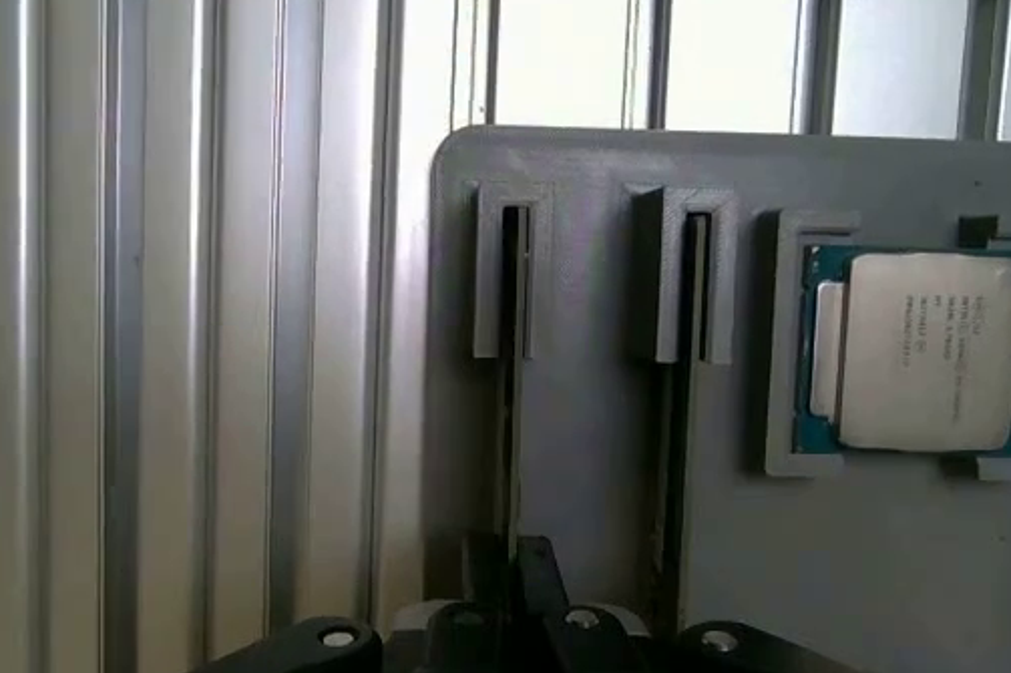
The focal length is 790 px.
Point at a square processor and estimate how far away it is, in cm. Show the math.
Pixel: (919, 340)
Opposite edges: (918, 451), (922, 253)
Size in the image = √((922 − 918)² + (451 − 253)²) = 198 px
Physical size ≈ 4.2 cm
Depth = focal length × physical size ÷ size in the image = 790 × 4.2 ÷ 198 = 16.8 cm
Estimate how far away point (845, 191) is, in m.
0.177
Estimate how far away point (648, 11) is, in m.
0.183
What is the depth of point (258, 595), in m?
0.188
